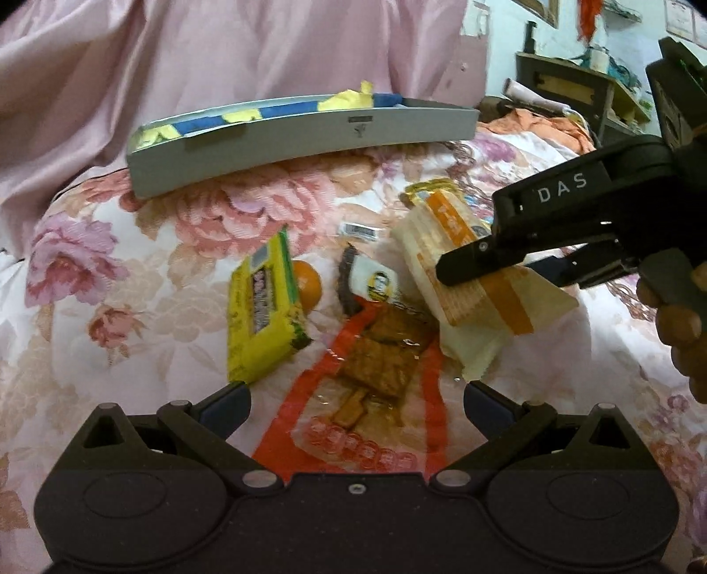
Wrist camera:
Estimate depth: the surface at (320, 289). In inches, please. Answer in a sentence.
The range from the camera to the surface at (320, 289) is 8.1 in.
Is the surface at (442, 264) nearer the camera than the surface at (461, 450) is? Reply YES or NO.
NO.
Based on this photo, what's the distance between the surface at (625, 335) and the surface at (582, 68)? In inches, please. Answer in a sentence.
A straight line from the surface at (625, 335) to the surface at (582, 68) would be 41.1 in long.
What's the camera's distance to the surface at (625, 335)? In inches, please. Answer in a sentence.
Along the camera's viewing axis, the surface at (625, 335) is 8.0 in out.
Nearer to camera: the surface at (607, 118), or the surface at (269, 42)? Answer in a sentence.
The nearer to the camera, of the surface at (607, 118) and the surface at (269, 42), is the surface at (269, 42).
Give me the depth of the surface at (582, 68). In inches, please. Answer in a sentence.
The z-distance from the camera to the surface at (582, 68) is 26.2 in.
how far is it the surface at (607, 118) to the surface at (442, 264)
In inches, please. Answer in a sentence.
The distance from the surface at (607, 118) to the surface at (442, 264) is 44.0 in.
